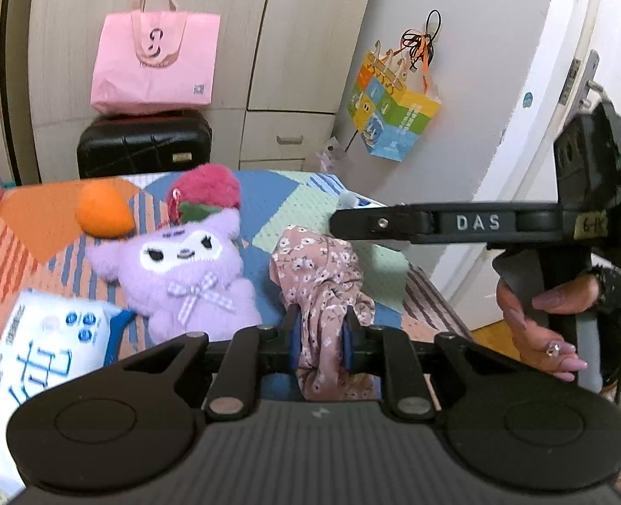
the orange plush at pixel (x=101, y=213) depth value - 19 cm
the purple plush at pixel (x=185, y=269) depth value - 16 cm
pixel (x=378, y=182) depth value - 96 cm
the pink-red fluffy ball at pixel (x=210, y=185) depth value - 21 cm
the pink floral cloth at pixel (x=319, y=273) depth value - 14 cm
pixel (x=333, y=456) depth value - 5 cm
